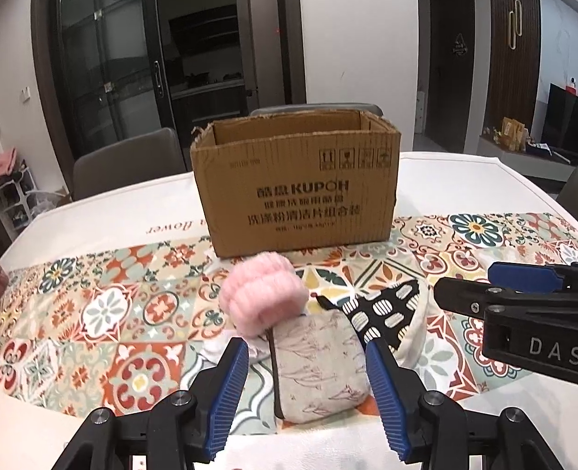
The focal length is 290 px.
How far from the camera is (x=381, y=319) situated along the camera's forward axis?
0.745 feet

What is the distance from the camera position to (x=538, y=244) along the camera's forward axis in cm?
33.7

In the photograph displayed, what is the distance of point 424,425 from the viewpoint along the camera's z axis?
0.059m

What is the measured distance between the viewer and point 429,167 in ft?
1.920

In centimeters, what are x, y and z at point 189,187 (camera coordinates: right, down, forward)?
(-21.5, -10.7, 59.0)

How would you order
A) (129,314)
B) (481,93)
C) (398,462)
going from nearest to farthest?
(398,462), (129,314), (481,93)

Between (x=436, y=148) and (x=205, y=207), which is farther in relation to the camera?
(x=436, y=148)

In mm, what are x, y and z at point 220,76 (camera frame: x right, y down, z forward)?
(-863, -1990, 3110)

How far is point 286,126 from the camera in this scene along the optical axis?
41.1 cm

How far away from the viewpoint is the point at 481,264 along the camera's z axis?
31.6 cm

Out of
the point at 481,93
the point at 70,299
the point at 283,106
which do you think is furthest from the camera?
the point at 481,93

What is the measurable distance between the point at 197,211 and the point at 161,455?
0.475 meters

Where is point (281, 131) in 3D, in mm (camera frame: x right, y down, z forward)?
(-13, -157, 414)

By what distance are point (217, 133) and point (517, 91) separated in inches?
113.77

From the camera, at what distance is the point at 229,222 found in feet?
1.098

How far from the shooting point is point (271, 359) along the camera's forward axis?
0.232 m

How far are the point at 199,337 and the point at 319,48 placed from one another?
1.380 metres

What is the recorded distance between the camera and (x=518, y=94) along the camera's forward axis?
1.799m

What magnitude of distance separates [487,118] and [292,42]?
197.0cm

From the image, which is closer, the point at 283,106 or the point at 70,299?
the point at 70,299

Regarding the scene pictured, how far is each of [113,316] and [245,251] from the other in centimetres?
19.5

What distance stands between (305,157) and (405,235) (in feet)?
0.612

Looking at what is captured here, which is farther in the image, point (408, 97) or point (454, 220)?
point (408, 97)
